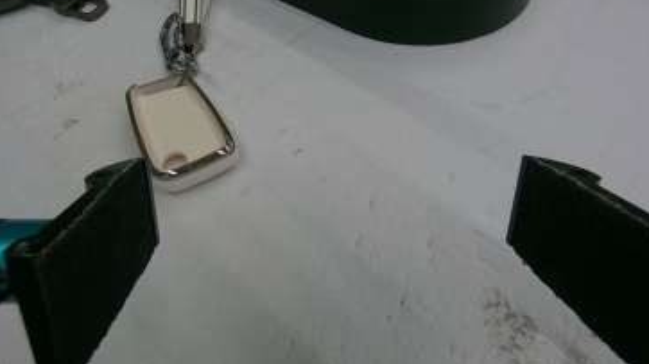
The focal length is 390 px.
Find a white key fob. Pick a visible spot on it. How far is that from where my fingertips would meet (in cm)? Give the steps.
Where the fingertips would meet: pixel (320, 180), depth ~ 11.2 cm
White key fob: pixel (189, 146), depth ~ 18.0 cm
Ahead = object depth - fingertip depth = 18.0 - 11.2 = 6.8 cm
Right of the fingertips ~ -5.5 cm
Down from the fingertips ~ -1.2 cm
Distance = sqrt(ahead**2 + right**2 + down**2) = sqrt(6.8**2 + (-5.5)**2 + (-1.2)**2) = 8.8 cm
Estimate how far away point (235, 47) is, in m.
0.238
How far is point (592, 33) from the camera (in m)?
0.219
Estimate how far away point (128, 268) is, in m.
0.080
